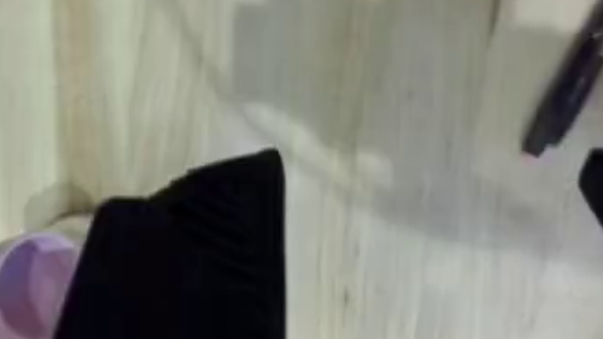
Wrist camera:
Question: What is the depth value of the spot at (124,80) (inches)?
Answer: 14.2 inches.

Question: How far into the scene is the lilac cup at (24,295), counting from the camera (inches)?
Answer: It's about 13.2 inches away.

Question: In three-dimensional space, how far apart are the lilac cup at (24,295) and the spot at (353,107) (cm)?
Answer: 19.0 centimetres or so.

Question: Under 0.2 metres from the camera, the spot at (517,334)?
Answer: Nope

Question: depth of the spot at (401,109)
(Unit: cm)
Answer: The depth is 33.9 centimetres.

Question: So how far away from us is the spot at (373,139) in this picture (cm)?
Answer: Close to 34.7 centimetres.

